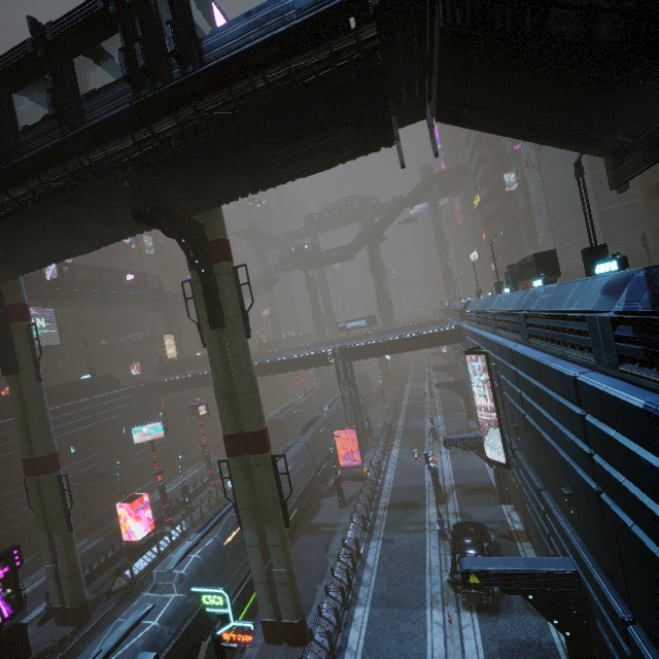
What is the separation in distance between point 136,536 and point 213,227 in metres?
25.5

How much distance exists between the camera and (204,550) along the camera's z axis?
57.4ft

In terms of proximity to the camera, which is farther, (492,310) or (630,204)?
(630,204)

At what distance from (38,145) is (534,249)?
167 ft

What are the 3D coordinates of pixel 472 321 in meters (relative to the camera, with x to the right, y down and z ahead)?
(12.00, -0.65, 27.72)

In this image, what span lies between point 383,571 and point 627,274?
19233 millimetres

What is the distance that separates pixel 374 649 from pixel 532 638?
659 cm

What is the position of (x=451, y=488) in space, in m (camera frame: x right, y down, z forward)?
(9.54, 12.44, 25.77)

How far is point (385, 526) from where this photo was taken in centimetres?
2272

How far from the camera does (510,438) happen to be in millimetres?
17703

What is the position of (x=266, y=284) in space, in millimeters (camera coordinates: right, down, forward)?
(-14546, -10289, 75688)

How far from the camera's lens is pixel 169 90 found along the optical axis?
845 cm

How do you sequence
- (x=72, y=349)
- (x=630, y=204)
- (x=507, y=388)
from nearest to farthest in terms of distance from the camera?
(x=507, y=388), (x=630, y=204), (x=72, y=349)

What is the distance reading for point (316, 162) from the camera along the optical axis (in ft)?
39.3

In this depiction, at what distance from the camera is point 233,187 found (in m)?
12.6

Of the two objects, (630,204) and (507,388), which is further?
(630,204)

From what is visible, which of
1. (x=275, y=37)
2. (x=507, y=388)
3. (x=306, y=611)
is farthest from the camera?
(x=306, y=611)

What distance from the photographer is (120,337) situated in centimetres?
5469

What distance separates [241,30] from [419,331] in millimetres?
28232

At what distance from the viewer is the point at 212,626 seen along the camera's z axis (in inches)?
583

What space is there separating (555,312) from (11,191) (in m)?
17.6

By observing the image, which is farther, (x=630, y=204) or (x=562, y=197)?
(x=562, y=197)

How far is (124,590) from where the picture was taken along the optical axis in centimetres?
2156
